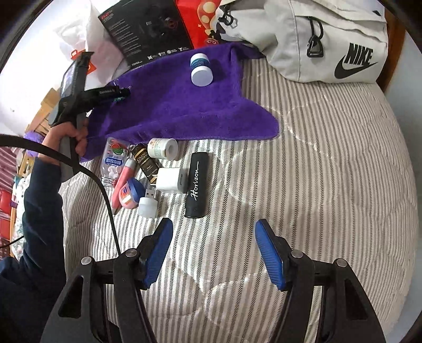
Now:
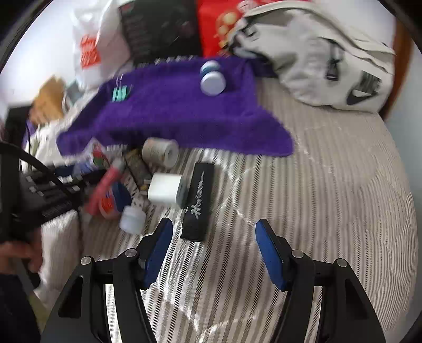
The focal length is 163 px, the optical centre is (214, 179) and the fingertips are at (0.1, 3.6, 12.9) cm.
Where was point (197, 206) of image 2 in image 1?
[195, 190]
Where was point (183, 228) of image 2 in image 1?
[186, 209]
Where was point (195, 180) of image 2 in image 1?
[192, 169]
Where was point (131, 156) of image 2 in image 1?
[140, 154]
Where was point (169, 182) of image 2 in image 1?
[171, 174]
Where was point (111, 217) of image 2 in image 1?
[130, 206]
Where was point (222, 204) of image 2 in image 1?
[216, 186]
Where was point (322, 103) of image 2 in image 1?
[310, 79]
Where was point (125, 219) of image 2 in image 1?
[141, 207]
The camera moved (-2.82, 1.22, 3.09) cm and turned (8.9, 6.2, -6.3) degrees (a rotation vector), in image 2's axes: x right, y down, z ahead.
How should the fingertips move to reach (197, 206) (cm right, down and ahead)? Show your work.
Match in image 1: (195, 190)
Lens distortion: small
Corrected for the turn = (195, 190) rotated by (-8.9, -6.2, 6.3) degrees = (174, 213)
Shift in x = 174 − 197 = -23 px
Pixels from centre = 174 − 214 = -40 px
Depth = (focal length × move right − pixels from centre × move ahead) ÷ shift = (163 × (-2.82) − (-40) × 3.09) ÷ (-23) = (-459.66 − (-123.6)) ÷ (-23) = -336.06 ÷ (-23) = 14.6 cm
Right of the camera = (x − centre x) × depth ÷ focal length = (197 − 214) × 14.6 ÷ 163 = -1.5 cm
Down from the camera = (y − centre y) × depth ÷ focal length = (206 − 179) × 14.6 ÷ 163 = 2.4 cm
Offset = (right, down, depth) − fingertips = (-1.5, 2.4, 14.6) − (0.1, 3.6, 12.9) = (-1.6, -1.2, 1.7) cm
Would the fingertips close on that exact spot? no
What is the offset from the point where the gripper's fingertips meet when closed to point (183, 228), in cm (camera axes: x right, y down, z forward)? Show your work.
Match in image 1: (186, 209)
Lens distortion: small
Corrected for the turn = (186, 209) rotated by (-8.9, -6.2, 6.3) degrees = (161, 233)
Shift in x = 161 − 183 = -22 px
Pixels from centre = 161 − 214 = -53 px
Depth = (focal length × move right − pixels from centre × move ahead) ÷ shift = (163 × (-2.82) − (-53) × 3.09) ÷ (-22) = (-459.66 − (-163.77)) ÷ (-22) = -295.89 ÷ (-22) = 13.4 cm
Right of the camera ≈ -2.7 cm
Down from the camera ≈ 4.2 cm
Offset = (right, down, depth) − fingertips = (-2.7, 4.2, 13.4) − (0.1, 3.6, 12.9) = (-2.8, 0.6, 0.5) cm
Would the fingertips close on that exact spot? maybe
